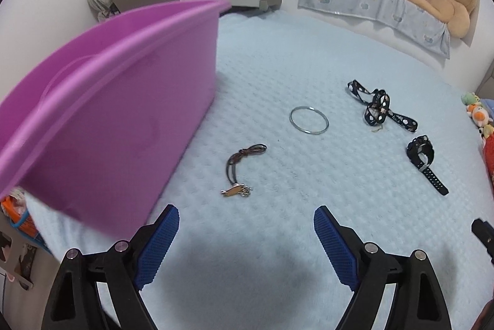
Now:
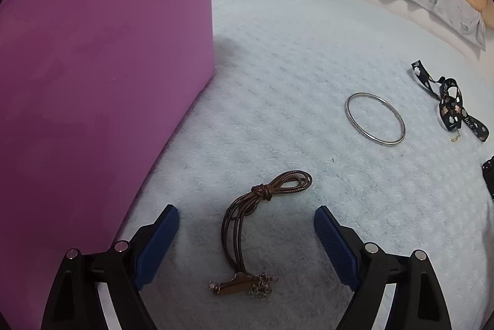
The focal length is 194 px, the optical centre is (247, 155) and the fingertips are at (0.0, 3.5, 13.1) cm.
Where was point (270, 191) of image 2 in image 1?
[247, 151]
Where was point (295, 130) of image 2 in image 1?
[259, 127]
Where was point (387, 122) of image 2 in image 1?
[315, 122]
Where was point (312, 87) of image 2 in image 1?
[271, 104]
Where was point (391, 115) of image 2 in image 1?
[320, 118]
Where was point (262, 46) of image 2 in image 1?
[242, 78]
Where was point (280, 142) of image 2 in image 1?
[251, 133]
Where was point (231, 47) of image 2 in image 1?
[222, 78]
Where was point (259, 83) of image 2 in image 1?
[240, 103]
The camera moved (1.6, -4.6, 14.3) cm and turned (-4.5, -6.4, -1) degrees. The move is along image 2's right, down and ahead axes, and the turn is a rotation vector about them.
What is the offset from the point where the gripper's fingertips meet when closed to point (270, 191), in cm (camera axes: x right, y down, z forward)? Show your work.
Match in image 1: (247, 151)
Lens distortion: small
Without the rotation = (247, 151) rotated by (4.5, 6.4, 1) degrees = (269, 136)
Shift in y = 136 - 191 = -55 px
Pixels from centre = 136 - 155 = -19 px
Depth = (focal length · move down - pixels from centre · move ahead) / shift = (194 · (-4.6) - (-19) · 14.3) / (-55) = (-892.4 - (-271.7)) / (-55) = -620.7 / (-55) = 11.3 cm
Right of the camera = (x - centre x) · depth / focal length = (270 - 247) · 11.3 / 194 = 1.3 cm
Down from the camera = (y - centre y) · depth / focal length = (191 - 155) · 11.3 / 194 = 2.1 cm
Offset = (right, down, depth) - fingertips = (1.3, 2.1, 11.3) - (0.0, 3.5, 13.1) = (1.3, -1.4, -1.8) cm
Would the fingertips close on that exact spot? maybe
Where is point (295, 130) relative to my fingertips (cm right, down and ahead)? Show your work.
Match in image 1: (259, 127)
Lens distortion: too large to triangulate
Estimated depth ≈ 15.1 cm
Right of the camera ≈ 3.9 cm
Down from the camera ≈ -2.0 cm
Offset = (right, down, depth) - fingertips = (3.9, -2.0, 15.1) - (0.0, 3.5, 13.1) = (3.9, -5.5, 2.0) cm
Would the fingertips close on that exact spot? no
